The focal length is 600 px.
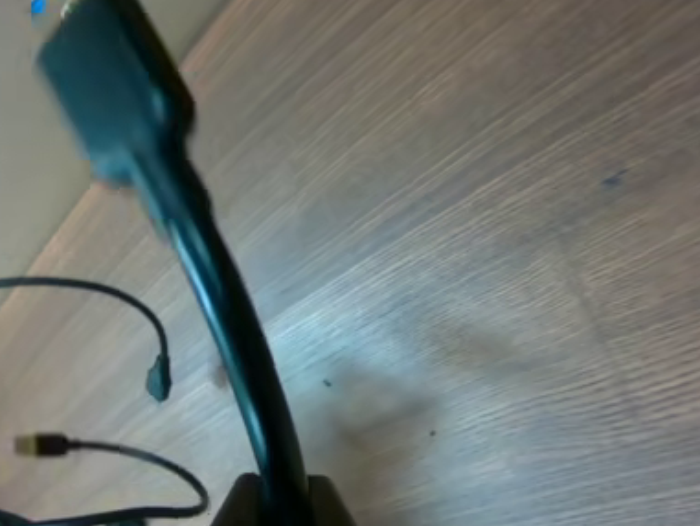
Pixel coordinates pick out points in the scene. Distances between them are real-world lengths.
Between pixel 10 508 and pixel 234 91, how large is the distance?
0.645 metres

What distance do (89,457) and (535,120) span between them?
1.782 ft

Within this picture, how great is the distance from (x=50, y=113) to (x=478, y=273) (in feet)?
1.231

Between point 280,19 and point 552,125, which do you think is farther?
point 280,19

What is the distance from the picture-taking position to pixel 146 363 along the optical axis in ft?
1.745

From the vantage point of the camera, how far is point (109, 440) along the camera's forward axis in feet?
1.881

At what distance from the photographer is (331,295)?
0.400 metres

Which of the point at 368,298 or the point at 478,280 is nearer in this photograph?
the point at 478,280

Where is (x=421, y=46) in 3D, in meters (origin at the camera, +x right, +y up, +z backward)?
(0.040, 0.125, -0.356)

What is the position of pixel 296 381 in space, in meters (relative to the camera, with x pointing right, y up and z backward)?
(-0.039, -0.084, -0.420)

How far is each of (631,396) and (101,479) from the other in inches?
20.17

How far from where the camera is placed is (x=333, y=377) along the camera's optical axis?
0.400 m

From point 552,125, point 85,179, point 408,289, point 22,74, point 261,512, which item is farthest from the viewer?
point 85,179

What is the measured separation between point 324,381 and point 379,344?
5.3 cm

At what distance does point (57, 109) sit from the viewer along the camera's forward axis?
482 millimetres

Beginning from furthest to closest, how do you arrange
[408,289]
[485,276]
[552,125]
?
[408,289], [485,276], [552,125]

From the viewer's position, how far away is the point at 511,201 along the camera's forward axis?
32.6 cm

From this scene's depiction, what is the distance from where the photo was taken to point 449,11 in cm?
34.5

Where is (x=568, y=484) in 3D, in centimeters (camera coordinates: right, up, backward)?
(11.0, -11.3, -31.0)

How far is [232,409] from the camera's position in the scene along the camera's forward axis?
1.512 ft

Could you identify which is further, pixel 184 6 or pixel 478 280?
pixel 184 6

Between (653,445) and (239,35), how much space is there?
1.230ft

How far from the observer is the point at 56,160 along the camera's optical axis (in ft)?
1.760
